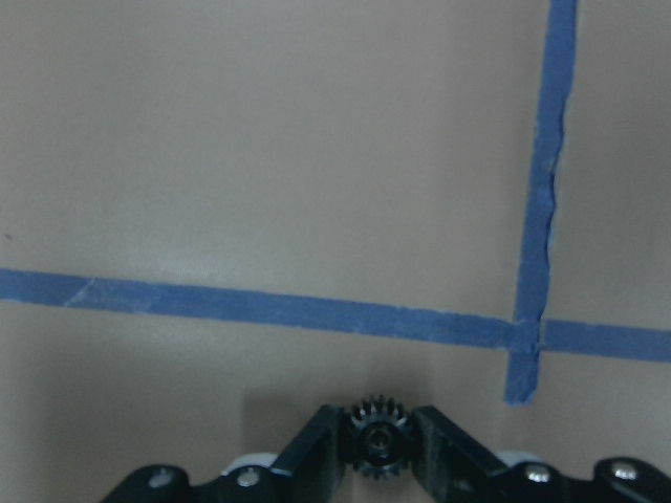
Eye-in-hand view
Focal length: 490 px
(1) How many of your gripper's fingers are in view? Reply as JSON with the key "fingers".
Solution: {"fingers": 2}
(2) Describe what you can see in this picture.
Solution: A black gripper is holding a small dark gear-like piece over a plain brownish surface marked with strips of blue tape.
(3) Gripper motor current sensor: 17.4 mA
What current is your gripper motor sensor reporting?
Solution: 17.4 mA
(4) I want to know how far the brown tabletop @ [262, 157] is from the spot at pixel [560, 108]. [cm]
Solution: About 9.3cm
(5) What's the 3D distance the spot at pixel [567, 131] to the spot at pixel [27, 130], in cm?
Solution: About 16.8cm
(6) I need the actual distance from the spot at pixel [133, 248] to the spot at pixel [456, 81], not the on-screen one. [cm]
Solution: About 11.3cm
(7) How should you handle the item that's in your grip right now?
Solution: Hold it steady without crushing its teeth.
